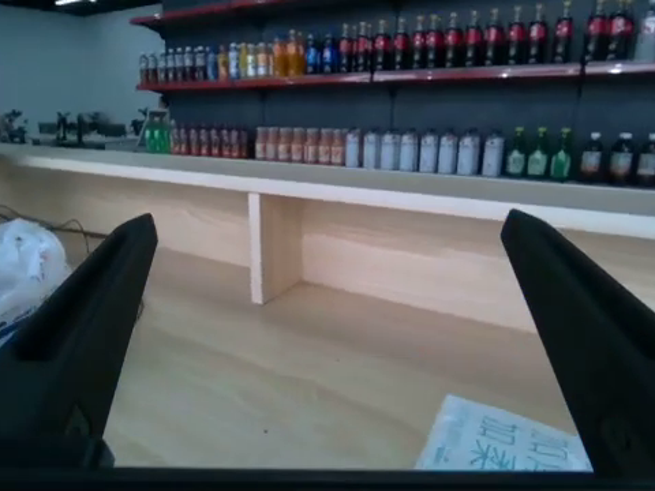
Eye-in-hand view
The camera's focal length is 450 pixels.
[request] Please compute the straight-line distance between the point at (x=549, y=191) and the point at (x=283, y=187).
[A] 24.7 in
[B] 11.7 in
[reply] B
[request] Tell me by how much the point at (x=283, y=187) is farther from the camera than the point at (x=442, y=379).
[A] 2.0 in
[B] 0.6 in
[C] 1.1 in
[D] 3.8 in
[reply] D
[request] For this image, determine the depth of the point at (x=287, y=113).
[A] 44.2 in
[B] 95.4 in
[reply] B
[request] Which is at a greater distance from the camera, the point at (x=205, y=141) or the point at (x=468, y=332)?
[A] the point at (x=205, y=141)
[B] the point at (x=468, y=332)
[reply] A
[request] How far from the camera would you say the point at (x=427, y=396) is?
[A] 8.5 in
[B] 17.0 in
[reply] B
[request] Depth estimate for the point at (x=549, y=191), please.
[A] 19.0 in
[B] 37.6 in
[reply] A
